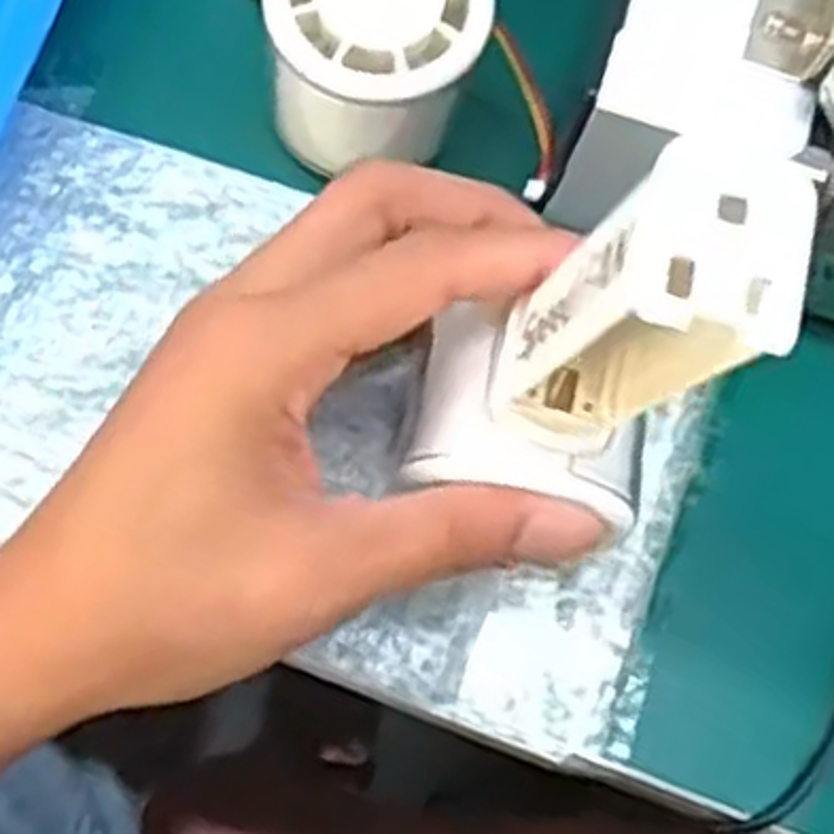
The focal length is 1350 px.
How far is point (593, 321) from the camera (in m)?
0.25
